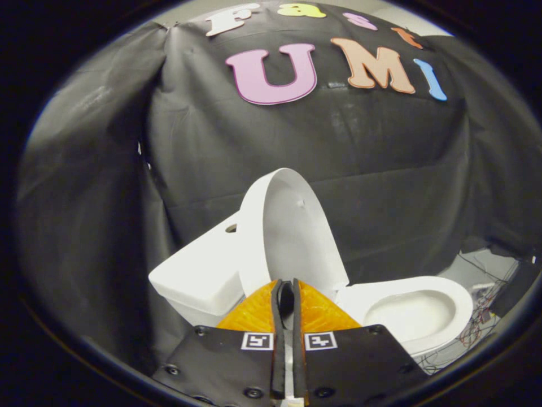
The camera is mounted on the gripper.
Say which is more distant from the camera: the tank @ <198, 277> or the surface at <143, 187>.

The surface at <143, 187>.

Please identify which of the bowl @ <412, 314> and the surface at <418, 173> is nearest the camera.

The bowl @ <412, 314>.

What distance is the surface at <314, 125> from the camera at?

548 millimeters.

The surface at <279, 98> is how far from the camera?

516 millimeters.

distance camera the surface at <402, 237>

657 millimeters.

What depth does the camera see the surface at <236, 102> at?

527 millimeters.

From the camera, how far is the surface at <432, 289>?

302 millimeters.

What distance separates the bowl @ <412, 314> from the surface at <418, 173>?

625 millimeters.

